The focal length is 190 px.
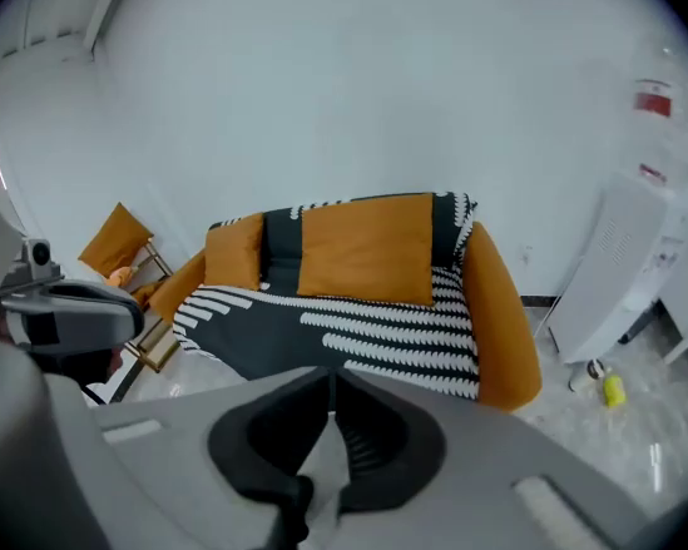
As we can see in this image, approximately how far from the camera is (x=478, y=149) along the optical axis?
50.5 centimetres

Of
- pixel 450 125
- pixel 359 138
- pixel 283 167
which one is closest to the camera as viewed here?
pixel 450 125

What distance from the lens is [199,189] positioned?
0.969 m

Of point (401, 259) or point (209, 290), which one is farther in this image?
point (209, 290)

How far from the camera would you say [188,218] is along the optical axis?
1.158 metres

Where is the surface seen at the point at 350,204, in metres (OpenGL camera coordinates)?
(0.024, 0.257, -0.666)

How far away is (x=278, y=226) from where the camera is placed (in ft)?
2.861

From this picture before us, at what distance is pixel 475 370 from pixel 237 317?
88.9 cm

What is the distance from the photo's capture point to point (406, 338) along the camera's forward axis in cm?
52.8

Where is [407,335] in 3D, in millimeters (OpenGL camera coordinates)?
(190, -178, -533)

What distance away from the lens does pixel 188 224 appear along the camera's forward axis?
1.202m

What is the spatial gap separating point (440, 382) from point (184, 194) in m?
1.730

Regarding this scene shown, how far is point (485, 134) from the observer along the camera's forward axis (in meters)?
0.463

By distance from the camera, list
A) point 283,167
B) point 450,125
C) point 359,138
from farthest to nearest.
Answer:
point 283,167
point 359,138
point 450,125

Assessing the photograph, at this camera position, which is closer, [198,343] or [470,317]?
[470,317]

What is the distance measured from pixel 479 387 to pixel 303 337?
0.543m

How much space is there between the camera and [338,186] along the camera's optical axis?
75.9cm

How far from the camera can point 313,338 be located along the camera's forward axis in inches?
23.91

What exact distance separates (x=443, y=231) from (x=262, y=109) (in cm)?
88.5

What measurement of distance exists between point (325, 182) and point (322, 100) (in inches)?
12.76

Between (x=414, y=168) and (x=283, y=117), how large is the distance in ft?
1.827

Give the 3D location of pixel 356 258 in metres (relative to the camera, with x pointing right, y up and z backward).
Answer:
(0.044, 0.056, -0.650)
